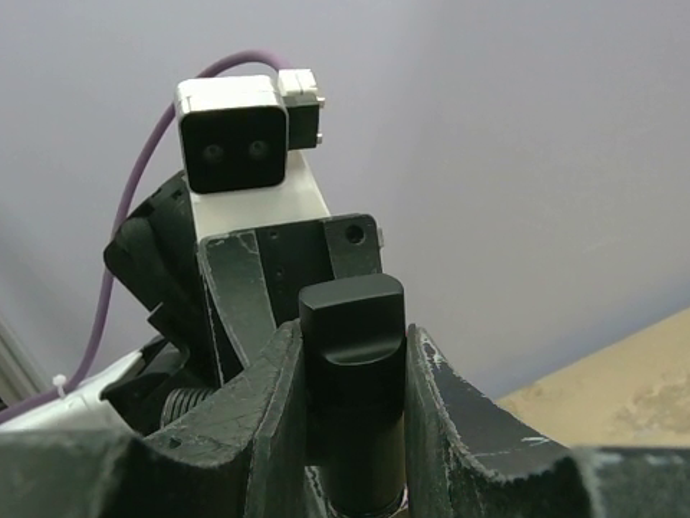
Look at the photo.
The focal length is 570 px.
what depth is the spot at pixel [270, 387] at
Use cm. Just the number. 9.9
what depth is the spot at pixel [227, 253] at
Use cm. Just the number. 21.6
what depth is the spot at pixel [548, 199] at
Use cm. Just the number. 69.1
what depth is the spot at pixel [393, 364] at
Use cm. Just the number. 13.0
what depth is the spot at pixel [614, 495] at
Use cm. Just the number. 3.1
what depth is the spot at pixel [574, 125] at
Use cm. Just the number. 67.1
